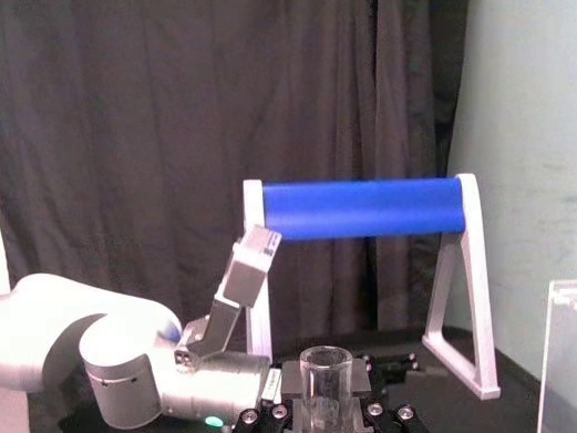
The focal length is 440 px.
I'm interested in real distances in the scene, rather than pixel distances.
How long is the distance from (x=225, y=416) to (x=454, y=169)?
1152 mm

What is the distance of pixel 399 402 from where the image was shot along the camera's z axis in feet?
1.752

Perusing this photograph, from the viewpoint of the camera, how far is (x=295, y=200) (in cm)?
52.0

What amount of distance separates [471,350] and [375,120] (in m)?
0.473

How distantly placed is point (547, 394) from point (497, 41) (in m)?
0.930

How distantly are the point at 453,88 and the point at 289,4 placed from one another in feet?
1.557

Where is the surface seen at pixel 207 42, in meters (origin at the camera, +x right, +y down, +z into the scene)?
(-0.214, -0.461, 1.159)

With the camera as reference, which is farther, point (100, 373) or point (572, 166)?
point (572, 166)

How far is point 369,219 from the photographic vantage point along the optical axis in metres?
0.533

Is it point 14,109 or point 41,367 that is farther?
point 14,109

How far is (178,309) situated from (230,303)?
1020 millimetres

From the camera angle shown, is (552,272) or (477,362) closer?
(477,362)

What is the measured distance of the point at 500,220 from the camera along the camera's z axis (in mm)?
1095

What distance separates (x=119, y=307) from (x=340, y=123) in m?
0.766

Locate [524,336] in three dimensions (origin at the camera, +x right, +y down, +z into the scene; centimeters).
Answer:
(56.7, 28.8, 102.6)

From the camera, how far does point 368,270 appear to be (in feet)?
3.378

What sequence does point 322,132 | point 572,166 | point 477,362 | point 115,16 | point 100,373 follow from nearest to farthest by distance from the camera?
point 100,373 → point 477,362 → point 572,166 → point 322,132 → point 115,16

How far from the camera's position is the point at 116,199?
123.8 centimetres

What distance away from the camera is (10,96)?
4.081 ft

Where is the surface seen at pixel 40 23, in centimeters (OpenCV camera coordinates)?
(-68.5, -53.3, 121.4)

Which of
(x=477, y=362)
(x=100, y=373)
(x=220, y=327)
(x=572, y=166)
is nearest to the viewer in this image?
(x=220, y=327)

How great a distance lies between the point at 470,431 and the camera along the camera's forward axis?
47.1 centimetres

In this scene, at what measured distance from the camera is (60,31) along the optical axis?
1.209m
